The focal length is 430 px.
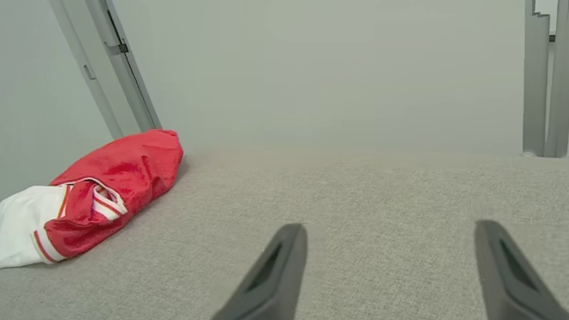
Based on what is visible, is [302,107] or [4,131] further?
[4,131]

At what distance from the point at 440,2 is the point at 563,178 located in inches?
17.36

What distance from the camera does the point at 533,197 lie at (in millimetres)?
333

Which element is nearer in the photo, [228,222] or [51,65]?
[228,222]

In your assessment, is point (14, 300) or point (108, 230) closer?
point (14, 300)

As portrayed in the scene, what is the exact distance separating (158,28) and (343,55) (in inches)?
20.03

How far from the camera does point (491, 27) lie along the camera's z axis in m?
0.659

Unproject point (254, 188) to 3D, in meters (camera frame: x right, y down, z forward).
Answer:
(-0.031, 0.033, 0.492)

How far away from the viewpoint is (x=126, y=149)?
0.589 metres

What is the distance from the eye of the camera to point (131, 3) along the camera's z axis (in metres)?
1.152

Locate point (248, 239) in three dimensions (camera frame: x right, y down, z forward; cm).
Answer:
(-3.1, 7.1, 38.8)

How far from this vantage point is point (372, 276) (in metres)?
0.296

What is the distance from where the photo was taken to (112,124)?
1.249 metres

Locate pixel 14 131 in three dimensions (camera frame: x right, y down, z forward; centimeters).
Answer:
(-58.7, -5.9, 107.8)

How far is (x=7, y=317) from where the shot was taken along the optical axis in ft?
1.308

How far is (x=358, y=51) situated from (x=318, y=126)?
201 millimetres

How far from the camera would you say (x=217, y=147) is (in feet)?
2.253

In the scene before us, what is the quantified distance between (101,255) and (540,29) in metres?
0.662

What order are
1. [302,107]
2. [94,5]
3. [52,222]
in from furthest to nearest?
[94,5], [302,107], [52,222]

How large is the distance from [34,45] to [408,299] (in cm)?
110.3

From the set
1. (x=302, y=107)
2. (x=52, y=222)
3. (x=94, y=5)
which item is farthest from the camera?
(x=94, y=5)

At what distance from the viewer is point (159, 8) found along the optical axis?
1101 millimetres

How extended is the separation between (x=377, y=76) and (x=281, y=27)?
0.756 ft
